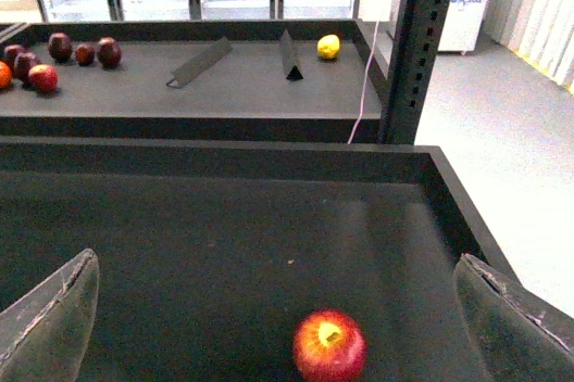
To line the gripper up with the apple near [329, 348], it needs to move 8.6 centimeters to the right.
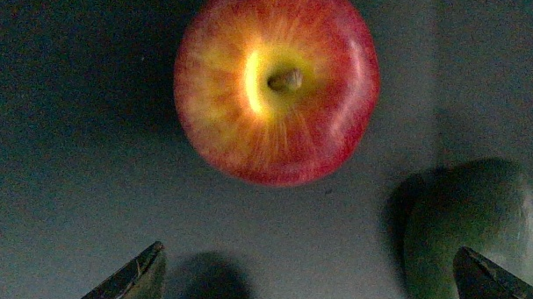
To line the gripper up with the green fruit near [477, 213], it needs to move 7.4 centimeters to the right.
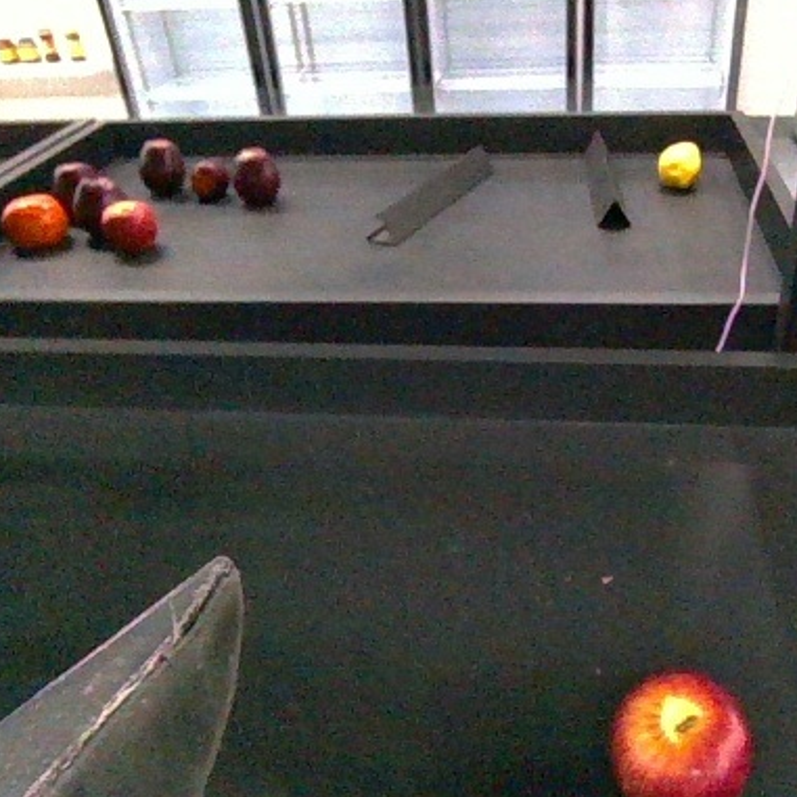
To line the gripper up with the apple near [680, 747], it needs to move 8.3 centimeters to the right.
